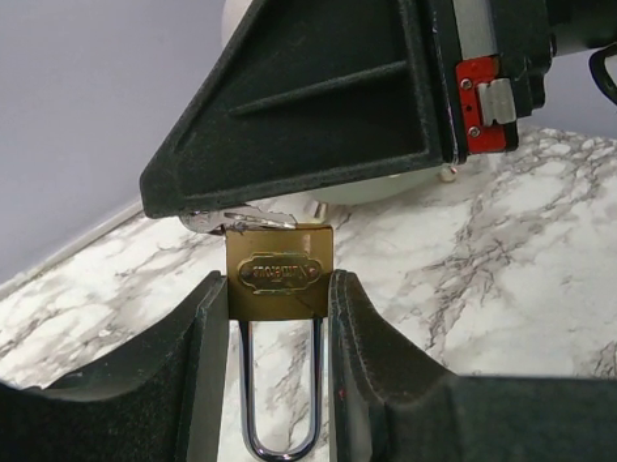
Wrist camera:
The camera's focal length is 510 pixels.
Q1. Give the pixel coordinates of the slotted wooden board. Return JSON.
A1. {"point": null}

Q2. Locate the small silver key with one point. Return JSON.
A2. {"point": [245, 218]}

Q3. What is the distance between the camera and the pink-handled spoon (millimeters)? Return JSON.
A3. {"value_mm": null}

